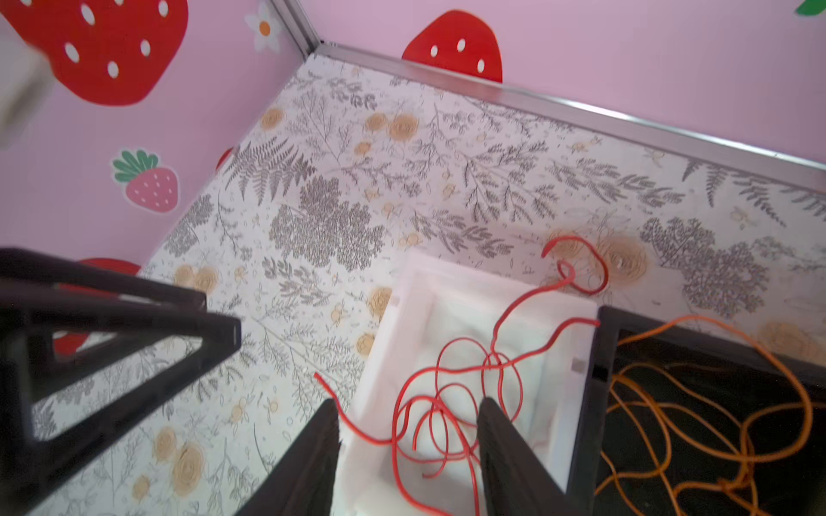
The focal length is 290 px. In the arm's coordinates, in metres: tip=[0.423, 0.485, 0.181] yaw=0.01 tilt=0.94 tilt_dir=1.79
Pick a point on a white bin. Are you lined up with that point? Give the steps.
White bin: pixel (386, 340)
Going straight down, the gripper lands at: (459, 404)
Offset right in the picture: about -0.038 m
Offset up in the picture: about 0.038 m
Picture right, in the arm's axes = (cos(yaw), sin(yaw)) = (cos(0.01), sin(0.01)) = (1.000, 0.010)
Picture up, in the arm's axes = (-sin(yaw), cos(yaw)) = (-0.010, 1.000)
Move = offset right * picture right + offset up * picture up = -0.038 * (1.000, 0.010) + 0.038 * (-0.010, 1.000) = (-0.038, 0.038) m
Target = tip + move = (0.423, 0.485) + (-0.038, 0.038) = (0.385, 0.523) m
Distance to move = sqrt((-0.038)^2 + 0.038^2) = 0.054 m
Lined up (within 0.02 m)? 0.054 >= 0.02, so no
